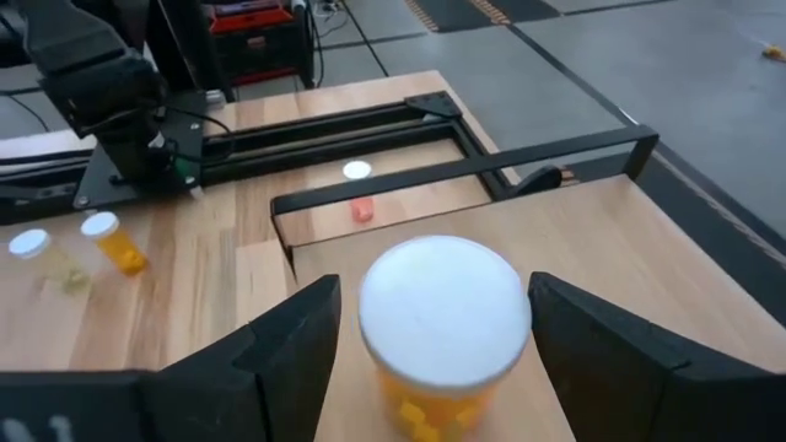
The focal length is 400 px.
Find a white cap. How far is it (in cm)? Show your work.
Pixel: (446, 313)
Endpoints: (360, 313), (531, 313)
Apparent span = 531 - 360 = 171 px
Actual span ≈ 4.3 cm
Depth = focal length · actual span / apparent span = 400 · 4.3 / 171 = 10.1 cm
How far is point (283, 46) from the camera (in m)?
2.23
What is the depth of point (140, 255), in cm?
37.9
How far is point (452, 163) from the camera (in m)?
0.20
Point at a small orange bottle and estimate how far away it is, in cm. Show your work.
Pixel: (102, 228)
Endpoints: (90, 216), (142, 268)
Apparent span = √((142 - 90)² + (268 - 216)²) = 74 px
Actual span ≈ 6.5 cm
Depth = focal length · actual span / apparent span = 400 · 6.5 / 74 = 35.1 cm
